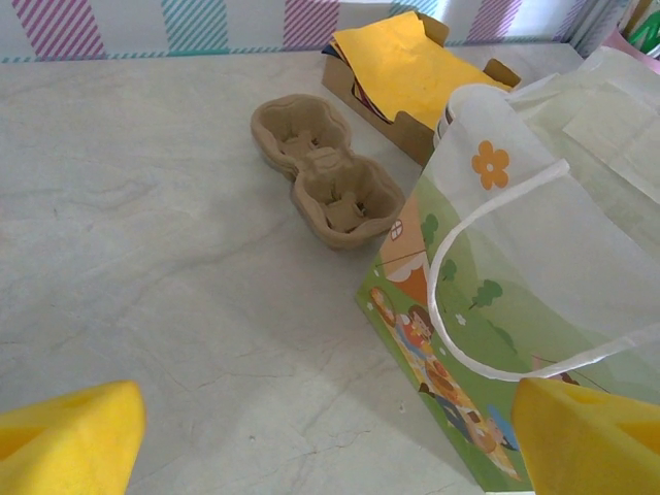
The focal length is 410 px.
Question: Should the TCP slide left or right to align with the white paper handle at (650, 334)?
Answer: right

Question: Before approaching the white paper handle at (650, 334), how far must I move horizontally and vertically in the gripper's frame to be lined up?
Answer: right: 0.126 m / down: 0.026 m

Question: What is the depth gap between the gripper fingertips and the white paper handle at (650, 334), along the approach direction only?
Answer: around 0.057 m

